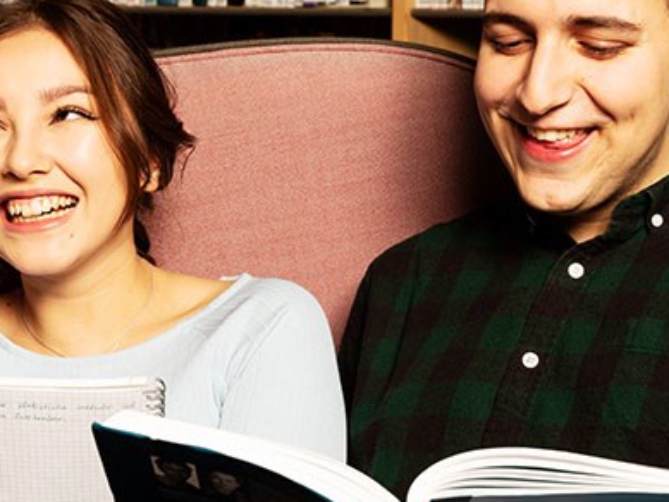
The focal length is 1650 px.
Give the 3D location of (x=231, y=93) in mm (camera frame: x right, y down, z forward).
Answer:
(-103, -158, 1650)

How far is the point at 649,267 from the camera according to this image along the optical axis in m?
1.39

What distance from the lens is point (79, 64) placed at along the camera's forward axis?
1.38 m

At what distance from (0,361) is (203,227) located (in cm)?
30

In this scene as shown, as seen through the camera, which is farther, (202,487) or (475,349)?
(475,349)

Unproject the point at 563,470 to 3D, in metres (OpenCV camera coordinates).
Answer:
(0.15, 0.14, 1.08)

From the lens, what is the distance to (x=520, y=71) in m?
1.36

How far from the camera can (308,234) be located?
5.51ft

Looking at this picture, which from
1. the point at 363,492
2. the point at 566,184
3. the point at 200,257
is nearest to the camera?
the point at 363,492

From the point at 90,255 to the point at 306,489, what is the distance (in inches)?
18.8

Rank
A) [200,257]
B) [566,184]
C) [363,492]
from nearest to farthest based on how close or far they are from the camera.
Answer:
[363,492]
[566,184]
[200,257]

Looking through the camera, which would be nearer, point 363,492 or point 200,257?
point 363,492

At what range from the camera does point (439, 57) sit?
174 cm

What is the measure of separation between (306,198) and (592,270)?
37 centimetres

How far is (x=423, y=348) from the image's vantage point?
151 cm

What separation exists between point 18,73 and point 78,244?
15cm

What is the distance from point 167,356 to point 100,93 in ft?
0.75

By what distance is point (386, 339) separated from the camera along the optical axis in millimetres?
1544

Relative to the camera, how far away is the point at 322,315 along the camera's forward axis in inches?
56.5

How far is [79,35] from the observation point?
4.54 ft

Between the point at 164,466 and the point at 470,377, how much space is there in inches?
18.4

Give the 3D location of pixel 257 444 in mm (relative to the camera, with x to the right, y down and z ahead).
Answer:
(-48, 121, 1031)

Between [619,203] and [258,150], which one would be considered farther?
[258,150]
